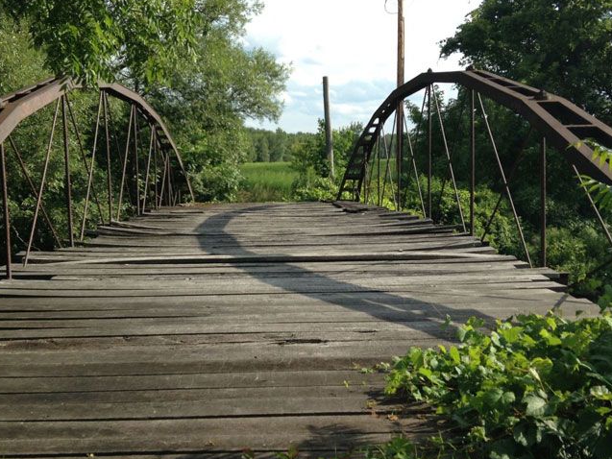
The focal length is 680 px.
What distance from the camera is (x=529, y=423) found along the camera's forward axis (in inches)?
95.9

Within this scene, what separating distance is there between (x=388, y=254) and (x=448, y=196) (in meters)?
16.9

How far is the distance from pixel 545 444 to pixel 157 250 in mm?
5265

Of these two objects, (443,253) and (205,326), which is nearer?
(205,326)

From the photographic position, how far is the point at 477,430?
2581mm

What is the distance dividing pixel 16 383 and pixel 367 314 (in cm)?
215

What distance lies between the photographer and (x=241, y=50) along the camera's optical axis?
2247cm

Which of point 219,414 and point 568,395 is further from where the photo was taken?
point 219,414

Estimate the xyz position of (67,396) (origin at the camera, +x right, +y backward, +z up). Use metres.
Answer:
(-1.14, -3.23, -0.79)

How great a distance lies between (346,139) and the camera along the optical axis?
2793cm

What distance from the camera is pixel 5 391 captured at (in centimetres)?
328

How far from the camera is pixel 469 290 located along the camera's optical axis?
16.7 ft

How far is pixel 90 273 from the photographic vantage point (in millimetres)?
5735

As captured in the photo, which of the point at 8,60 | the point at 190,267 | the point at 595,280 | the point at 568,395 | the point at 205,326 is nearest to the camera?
the point at 568,395

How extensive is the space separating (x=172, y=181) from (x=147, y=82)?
13.9 metres

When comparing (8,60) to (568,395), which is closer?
(568,395)

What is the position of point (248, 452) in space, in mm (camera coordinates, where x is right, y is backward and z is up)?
(-229, -2707, -876)

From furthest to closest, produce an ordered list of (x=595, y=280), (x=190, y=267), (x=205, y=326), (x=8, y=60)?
(x=8, y=60) → (x=190, y=267) → (x=205, y=326) → (x=595, y=280)

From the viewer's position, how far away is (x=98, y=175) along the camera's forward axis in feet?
58.8

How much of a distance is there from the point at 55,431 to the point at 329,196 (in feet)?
64.8

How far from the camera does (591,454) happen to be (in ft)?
7.67

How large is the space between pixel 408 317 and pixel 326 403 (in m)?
1.39

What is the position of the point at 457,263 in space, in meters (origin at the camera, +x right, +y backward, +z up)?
(1.36, -6.17, -0.30)
